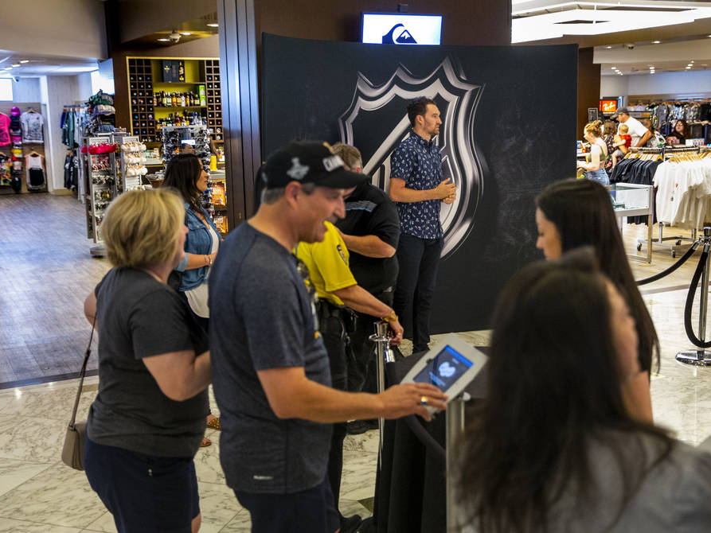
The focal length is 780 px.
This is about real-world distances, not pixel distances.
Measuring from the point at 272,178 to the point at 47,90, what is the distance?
63.7 feet

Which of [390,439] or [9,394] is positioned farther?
[9,394]

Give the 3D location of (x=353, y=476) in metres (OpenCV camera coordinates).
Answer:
(-0.01, 0.99, 3.65)

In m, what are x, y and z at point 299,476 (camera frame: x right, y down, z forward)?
(-0.12, 0.47, 1.74)

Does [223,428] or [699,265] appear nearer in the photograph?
[223,428]

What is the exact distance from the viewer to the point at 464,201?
572 centimetres

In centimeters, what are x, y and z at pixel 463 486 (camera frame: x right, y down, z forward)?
(16, 33, 117)

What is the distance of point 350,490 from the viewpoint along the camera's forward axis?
3.50 metres

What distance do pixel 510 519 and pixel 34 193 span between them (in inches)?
803

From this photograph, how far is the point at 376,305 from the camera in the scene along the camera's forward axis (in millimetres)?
3089

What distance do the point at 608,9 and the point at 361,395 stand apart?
34.1ft

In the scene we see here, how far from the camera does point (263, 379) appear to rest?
163 centimetres

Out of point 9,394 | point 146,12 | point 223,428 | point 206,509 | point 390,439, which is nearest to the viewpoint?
point 223,428

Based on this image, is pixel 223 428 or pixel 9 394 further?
pixel 9 394

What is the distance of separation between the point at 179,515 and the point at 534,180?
14.6ft

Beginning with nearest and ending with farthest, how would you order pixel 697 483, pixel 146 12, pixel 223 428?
pixel 697 483, pixel 223 428, pixel 146 12

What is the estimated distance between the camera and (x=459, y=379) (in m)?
1.57

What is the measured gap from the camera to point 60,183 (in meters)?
19.7

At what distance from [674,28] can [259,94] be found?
29.5ft

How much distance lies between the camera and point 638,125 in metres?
11.8

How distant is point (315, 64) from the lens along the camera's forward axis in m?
5.11

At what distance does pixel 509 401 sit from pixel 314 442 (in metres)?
0.79

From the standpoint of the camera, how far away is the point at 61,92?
19.4 m
